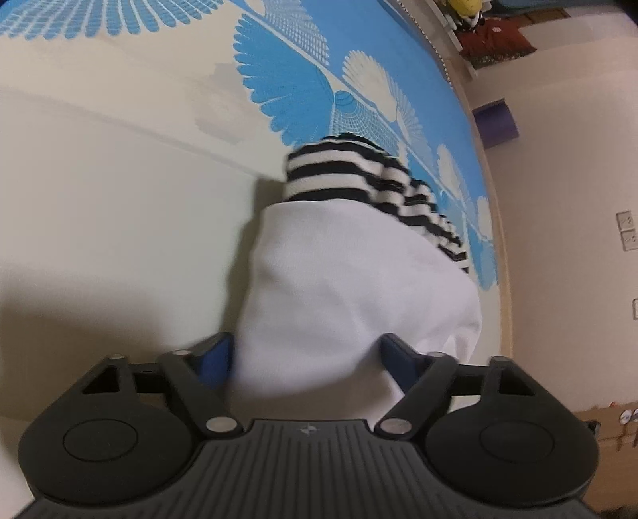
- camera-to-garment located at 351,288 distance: 12cm
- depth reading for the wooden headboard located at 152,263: not in frame
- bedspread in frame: YES
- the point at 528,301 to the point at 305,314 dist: 127cm
